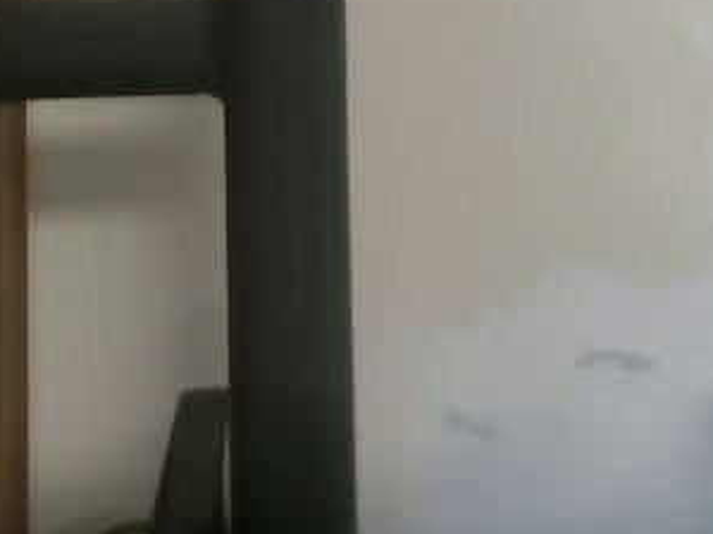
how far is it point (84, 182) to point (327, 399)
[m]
0.097 m.

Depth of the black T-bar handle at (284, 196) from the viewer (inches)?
6.3 in.

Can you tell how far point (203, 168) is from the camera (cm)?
24.3 cm.

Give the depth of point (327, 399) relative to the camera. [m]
0.161 m.

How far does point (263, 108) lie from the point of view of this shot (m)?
0.160 m.

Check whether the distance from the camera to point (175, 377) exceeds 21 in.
No.

